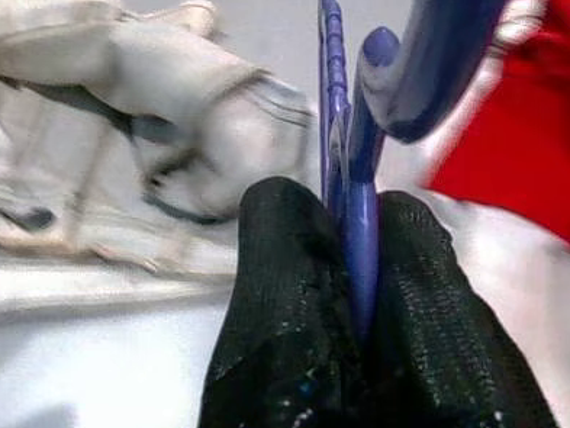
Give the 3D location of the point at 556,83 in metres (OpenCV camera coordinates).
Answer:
(0.133, -0.064, 0.280)

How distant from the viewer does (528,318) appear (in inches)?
8.80

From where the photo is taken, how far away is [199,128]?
299 mm

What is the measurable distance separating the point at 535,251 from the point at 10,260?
0.251 m

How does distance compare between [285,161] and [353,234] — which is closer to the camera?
[353,234]

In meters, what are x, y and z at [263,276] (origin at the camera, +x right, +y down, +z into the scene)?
(-0.003, 0.007, 0.070)

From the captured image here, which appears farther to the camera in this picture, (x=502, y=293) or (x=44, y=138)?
(x=44, y=138)

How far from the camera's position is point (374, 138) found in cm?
7.5

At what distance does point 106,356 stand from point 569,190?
0.700 ft

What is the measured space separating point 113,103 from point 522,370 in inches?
12.03

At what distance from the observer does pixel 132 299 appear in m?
0.289

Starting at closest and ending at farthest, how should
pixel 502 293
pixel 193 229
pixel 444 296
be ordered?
pixel 444 296 → pixel 502 293 → pixel 193 229

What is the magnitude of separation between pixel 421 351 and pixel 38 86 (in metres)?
0.350

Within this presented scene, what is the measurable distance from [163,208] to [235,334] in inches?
10.34

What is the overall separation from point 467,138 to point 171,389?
189 mm

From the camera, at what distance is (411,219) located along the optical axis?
0.081 metres

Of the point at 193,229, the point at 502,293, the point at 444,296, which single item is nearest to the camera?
the point at 444,296

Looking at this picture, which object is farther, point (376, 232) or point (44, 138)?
point (44, 138)

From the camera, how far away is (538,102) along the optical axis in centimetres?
28.5

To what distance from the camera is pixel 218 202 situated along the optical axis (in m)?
0.295

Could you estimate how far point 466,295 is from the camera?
68 mm

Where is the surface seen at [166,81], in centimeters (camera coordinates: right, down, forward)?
(-6.3, -7.0, 30.7)

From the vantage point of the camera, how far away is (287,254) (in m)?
0.072
